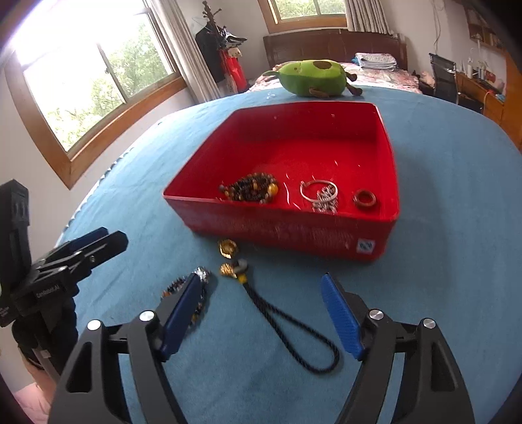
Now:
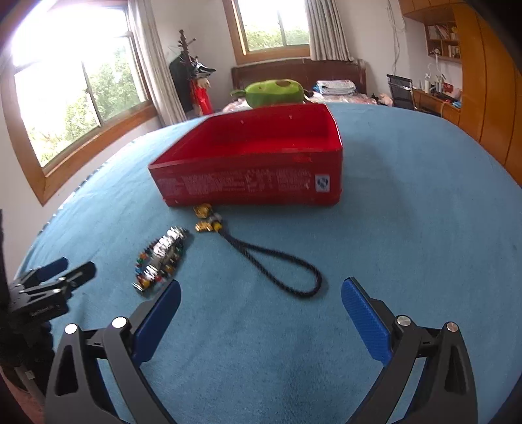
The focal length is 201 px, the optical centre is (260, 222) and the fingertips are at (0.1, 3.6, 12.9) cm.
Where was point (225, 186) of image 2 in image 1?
[252, 230]
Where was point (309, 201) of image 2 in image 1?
[346, 257]
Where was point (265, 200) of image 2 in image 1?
[297, 248]
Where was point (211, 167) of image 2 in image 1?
[236, 211]
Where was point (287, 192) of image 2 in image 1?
[323, 247]
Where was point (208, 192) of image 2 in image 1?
[233, 231]
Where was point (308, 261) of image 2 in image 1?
[330, 338]
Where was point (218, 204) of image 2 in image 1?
[244, 242]
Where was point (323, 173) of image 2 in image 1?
[367, 238]
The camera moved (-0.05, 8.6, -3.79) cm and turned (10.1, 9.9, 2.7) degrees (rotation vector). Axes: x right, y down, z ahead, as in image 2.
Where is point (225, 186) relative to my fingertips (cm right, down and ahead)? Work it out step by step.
Match in image 1: (252, 230)
Lens distortion: small
Without the rotation = (252, 230) rotated by (-10.1, -9.9, -2.7) degrees = (217, 268)
Disparity in y = 268 − 186 = 82 px
Pixels from centre = 268 − 222 = 46 px
Depth = (focal length × move down − pixels from centre × move ahead) ÷ disparity = (201 × 8.6 − 46 × (-3.79)) ÷ 82 = (1728.6 − (-174.34)) ÷ 82 = 1902.94 ÷ 82 = 23.2 cm
Right of the camera = (x − centre x) × depth ÷ focal length = (225 − 260) × 23.2 ÷ 201 = -4.0 cm
Down from the camera = (y − centre y) × depth ÷ focal length = (186 − 222) × 23.2 ÷ 201 = -4.2 cm
From the fingertips = (right, down, depth) − fingertips = (-4.0, -4.2, 23.2) − (0.1, 3.6, 12.9) = (-4.1, -7.8, 10.3) cm
Between the fingers? no
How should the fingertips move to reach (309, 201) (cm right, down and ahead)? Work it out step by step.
Match in image 1: (346, 257)
Lens distortion: small
Without the rotation = (346, 257) rotated by (-10.1, -9.9, -2.7) degrees = (312, 289)
Disparity in y = 289 − 201 = 88 px
Pixels from centre = 289 − 222 = 67 px
Depth = (focal length × move down − pixels from centre × move ahead) ÷ disparity = (201 × 8.6 − 67 × (-3.79)) ÷ 88 = (1728.6 − (-253.93)) ÷ 88 = 1982.53 ÷ 88 = 22.5 cm
Right of the camera ≈ 5.6 cm
Down from the camera ≈ -2.5 cm
From the fingertips = (right, down, depth) − fingertips = (5.6, -2.5, 22.5) − (0.1, 3.6, 12.9) = (5.5, -6.1, 9.6) cm
Between the fingers? no
